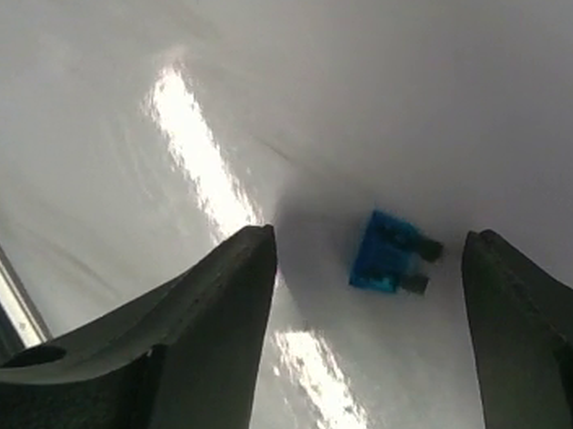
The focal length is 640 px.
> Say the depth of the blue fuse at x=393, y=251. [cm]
15.3
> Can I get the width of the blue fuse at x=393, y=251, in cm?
1.5
